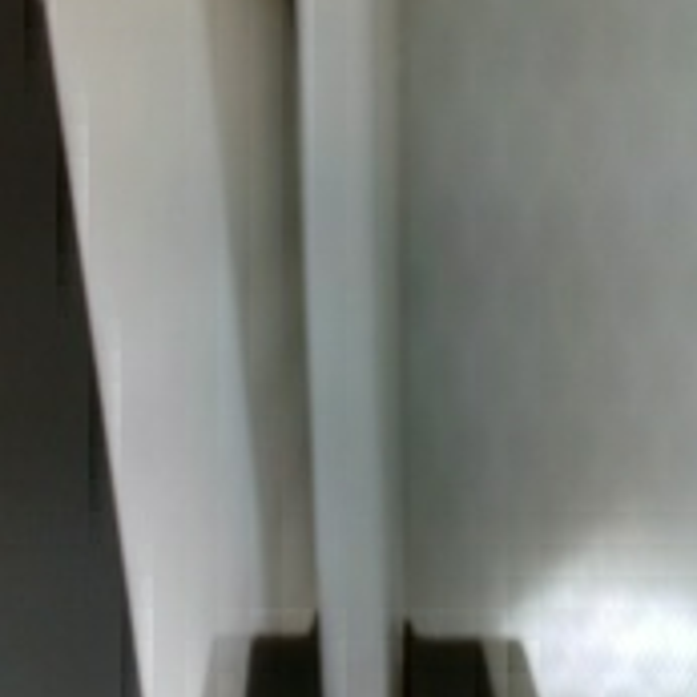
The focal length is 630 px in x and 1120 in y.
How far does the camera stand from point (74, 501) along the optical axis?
12.2 centimetres

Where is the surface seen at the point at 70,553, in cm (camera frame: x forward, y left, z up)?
(12.5, 5.5, -2.3)

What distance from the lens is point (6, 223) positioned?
116mm

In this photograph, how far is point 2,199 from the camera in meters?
0.116

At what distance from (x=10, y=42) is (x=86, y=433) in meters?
0.041

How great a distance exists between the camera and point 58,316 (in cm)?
11.5

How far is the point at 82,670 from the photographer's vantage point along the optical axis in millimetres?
129

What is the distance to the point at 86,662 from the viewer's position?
12.9cm

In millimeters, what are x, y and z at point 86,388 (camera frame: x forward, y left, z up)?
(104, 43, -4)

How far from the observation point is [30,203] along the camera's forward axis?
0.375 feet

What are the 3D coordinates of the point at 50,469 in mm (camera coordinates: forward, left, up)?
(124, 59, -13)

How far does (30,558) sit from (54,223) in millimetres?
42

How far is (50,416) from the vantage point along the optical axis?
0.398ft

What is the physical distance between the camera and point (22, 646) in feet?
0.437
